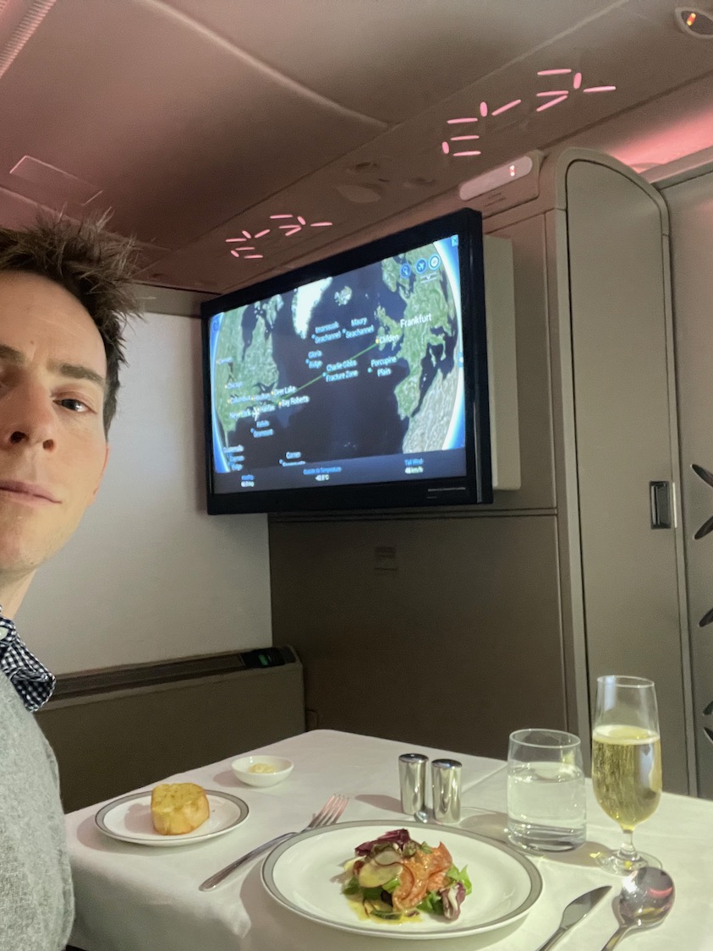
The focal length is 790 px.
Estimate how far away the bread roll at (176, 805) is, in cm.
109.3
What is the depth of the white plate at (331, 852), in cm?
90.2
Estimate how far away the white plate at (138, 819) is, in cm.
113.7
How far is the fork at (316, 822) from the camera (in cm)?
111.6
